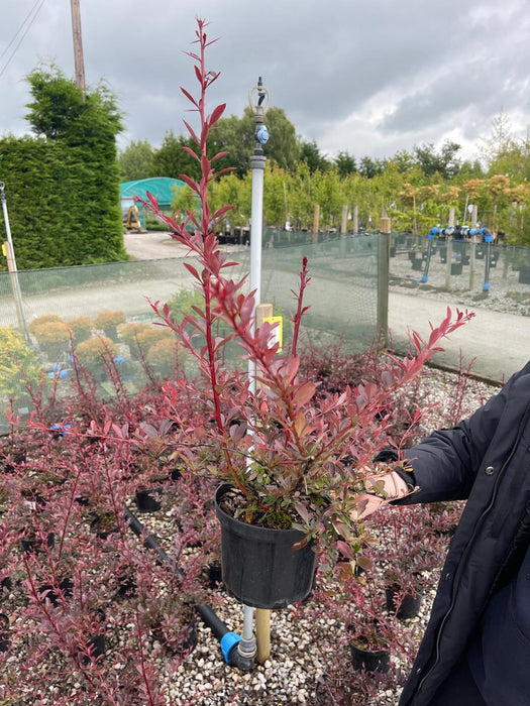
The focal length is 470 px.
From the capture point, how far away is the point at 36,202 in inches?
400

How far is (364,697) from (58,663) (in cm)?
113

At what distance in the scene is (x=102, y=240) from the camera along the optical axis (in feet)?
36.4

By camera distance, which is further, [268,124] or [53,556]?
[268,124]

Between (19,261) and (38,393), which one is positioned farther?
(19,261)

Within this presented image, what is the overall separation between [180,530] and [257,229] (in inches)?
64.1

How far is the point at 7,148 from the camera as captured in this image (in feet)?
32.0

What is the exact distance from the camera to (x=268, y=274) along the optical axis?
4387 millimetres

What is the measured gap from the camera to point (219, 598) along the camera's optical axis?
6.08ft

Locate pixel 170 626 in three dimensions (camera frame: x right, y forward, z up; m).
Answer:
(-0.33, 1.64, -0.95)

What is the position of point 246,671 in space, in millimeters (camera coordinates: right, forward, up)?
(-67, 1762, -1182)

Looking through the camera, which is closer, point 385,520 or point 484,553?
point 484,553

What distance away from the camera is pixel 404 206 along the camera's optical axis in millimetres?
15969

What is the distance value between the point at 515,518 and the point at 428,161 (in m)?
37.6

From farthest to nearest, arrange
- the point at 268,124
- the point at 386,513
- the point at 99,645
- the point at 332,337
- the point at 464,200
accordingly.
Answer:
the point at 268,124
the point at 464,200
the point at 332,337
the point at 386,513
the point at 99,645

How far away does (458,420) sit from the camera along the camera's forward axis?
3156 millimetres

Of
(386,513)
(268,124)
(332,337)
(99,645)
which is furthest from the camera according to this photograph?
(268,124)

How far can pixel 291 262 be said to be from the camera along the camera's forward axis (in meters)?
4.37

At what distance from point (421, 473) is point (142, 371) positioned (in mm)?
3005

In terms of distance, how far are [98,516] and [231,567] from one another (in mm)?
1634

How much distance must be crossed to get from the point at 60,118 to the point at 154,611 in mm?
11489

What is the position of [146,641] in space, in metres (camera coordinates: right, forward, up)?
(-0.46, 1.84, -1.12)

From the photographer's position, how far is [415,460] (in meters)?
1.20
